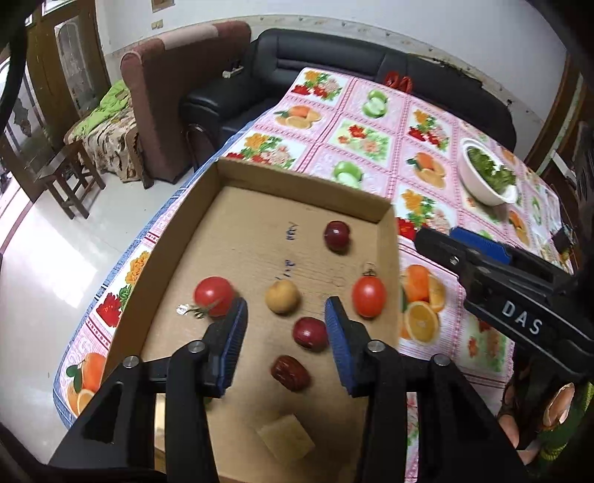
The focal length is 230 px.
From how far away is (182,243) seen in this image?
20.9 cm

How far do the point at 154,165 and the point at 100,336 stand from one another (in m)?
1.374

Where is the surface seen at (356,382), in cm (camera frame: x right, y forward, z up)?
(2.4, 6.4, -4.6)

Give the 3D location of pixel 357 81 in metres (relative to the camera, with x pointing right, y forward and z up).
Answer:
(0.152, 0.382, 0.345)

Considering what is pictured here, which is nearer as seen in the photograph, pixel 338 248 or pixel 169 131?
pixel 338 248

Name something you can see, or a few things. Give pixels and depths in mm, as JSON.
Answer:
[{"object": "fruit-print tablecloth", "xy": [371, 112], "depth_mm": 368}, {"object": "brown date", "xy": [290, 372], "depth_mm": 146}, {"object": "pale block", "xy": [288, 438], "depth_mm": 114}, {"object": "yellow fruit", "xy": [282, 295], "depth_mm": 174}, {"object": "shallow cardboard box", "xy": [238, 175], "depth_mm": 247}]

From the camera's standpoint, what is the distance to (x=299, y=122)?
35.2cm

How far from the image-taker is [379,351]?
71 millimetres

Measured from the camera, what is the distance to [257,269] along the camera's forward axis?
20.8cm

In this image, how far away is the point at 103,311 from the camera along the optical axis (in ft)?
0.561

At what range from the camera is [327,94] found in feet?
1.249

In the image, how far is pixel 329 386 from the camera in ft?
0.514

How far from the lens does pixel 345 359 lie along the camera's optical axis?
7.7 centimetres

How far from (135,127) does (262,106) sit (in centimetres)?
79.6

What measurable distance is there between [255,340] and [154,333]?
0.302ft

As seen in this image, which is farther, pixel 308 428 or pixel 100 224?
pixel 100 224

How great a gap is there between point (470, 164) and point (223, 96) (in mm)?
1160
